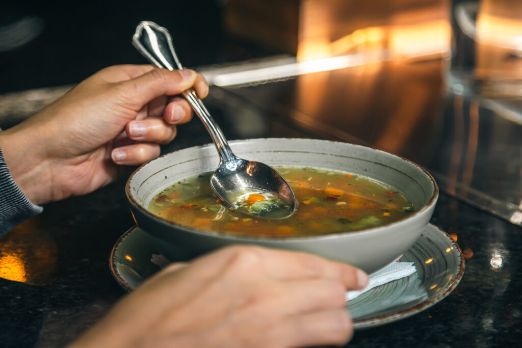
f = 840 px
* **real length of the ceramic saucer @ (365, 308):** 19.3 centimeters
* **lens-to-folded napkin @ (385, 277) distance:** 46.1 centimeters
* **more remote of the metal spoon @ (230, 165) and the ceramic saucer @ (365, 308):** the metal spoon
